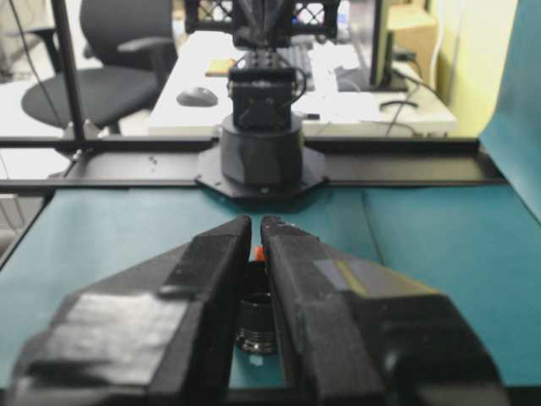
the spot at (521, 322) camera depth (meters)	0.56
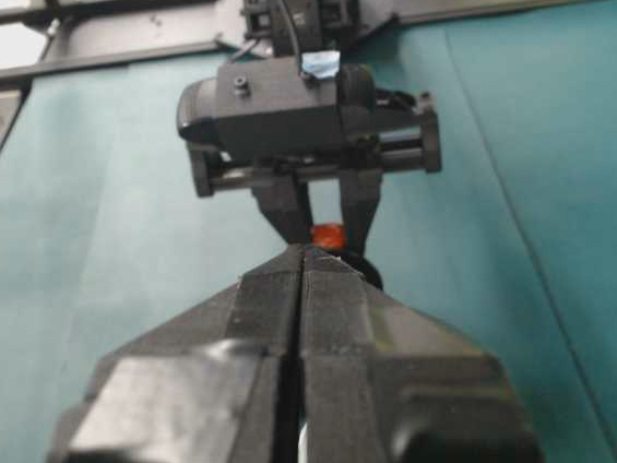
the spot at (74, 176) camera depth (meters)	0.65
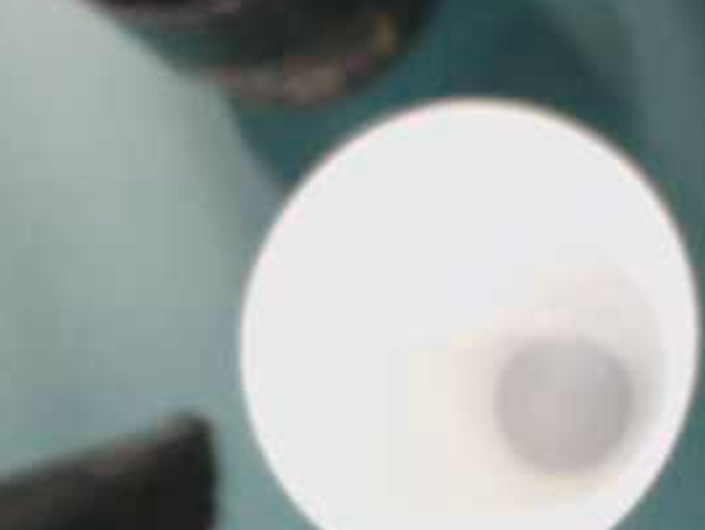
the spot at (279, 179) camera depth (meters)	0.37
